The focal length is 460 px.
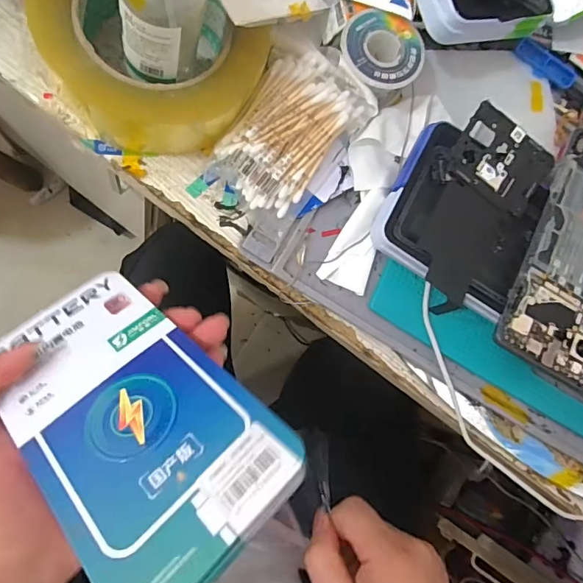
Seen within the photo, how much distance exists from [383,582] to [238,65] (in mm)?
315

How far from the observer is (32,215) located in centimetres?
90.7

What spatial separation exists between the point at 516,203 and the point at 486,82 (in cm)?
10.1

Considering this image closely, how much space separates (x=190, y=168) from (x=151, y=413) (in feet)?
0.476

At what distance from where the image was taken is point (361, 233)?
29.4 cm

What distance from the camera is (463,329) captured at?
0.314 meters

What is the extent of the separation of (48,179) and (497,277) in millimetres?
929

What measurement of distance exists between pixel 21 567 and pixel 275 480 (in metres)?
0.138

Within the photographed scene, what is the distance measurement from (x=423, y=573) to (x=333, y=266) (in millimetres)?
198

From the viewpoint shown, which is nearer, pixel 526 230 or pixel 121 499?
pixel 121 499

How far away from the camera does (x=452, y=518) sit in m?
0.691

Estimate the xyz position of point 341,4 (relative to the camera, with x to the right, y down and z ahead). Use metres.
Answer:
(0.032, -0.187, 0.283)

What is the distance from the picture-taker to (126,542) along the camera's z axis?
0.181 m

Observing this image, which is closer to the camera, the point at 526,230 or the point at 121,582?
the point at 121,582

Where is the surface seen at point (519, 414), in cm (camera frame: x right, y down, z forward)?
(15.2, 8.0, 32.6)

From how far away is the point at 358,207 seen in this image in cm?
29.5

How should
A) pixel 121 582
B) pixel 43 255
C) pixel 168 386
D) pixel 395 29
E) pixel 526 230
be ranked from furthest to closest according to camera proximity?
pixel 43 255, pixel 526 230, pixel 395 29, pixel 168 386, pixel 121 582

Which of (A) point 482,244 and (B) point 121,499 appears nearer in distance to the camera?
(B) point 121,499

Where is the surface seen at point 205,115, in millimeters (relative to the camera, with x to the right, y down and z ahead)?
(-47, -96, 238)

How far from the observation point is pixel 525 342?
0.957 feet

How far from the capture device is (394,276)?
30.1 cm

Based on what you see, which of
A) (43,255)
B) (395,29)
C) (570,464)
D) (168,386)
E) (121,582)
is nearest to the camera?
(121,582)

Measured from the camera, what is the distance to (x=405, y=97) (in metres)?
0.309
